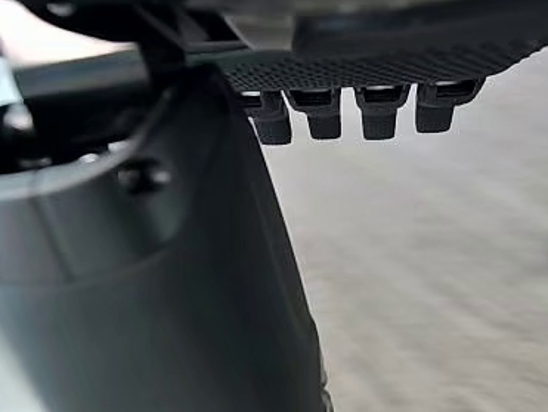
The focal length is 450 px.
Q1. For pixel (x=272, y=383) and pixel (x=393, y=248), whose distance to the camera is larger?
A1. pixel (x=393, y=248)

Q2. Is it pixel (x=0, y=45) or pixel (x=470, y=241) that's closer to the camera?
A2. pixel (x=0, y=45)

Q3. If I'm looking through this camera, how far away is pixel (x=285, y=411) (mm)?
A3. 66 mm

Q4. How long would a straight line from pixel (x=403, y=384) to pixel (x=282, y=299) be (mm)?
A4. 592 mm

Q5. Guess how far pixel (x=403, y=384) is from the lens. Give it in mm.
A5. 584 mm

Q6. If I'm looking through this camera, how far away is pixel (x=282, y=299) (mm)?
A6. 65 mm

